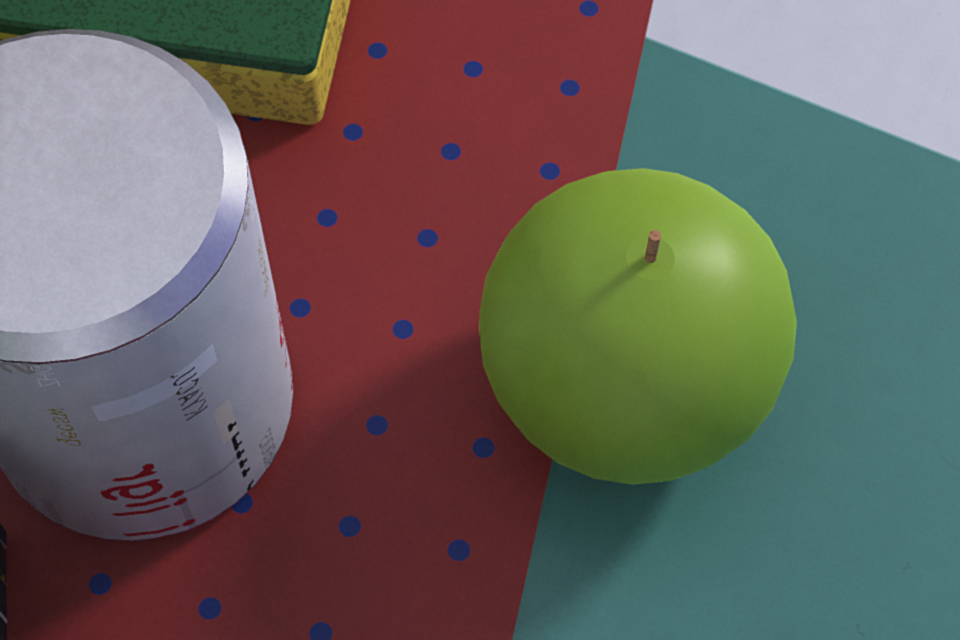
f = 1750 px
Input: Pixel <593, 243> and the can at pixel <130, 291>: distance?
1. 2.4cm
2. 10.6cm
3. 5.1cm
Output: 2
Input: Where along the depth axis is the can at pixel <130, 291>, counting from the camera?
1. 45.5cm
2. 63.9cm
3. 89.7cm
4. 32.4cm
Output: 4
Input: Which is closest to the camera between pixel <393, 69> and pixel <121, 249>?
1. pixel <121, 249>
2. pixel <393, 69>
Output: 1
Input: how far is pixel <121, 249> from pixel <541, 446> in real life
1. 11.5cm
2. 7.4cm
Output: 1
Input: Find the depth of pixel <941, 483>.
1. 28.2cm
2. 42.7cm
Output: 2
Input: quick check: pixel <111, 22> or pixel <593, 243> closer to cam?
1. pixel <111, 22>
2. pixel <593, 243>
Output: 2
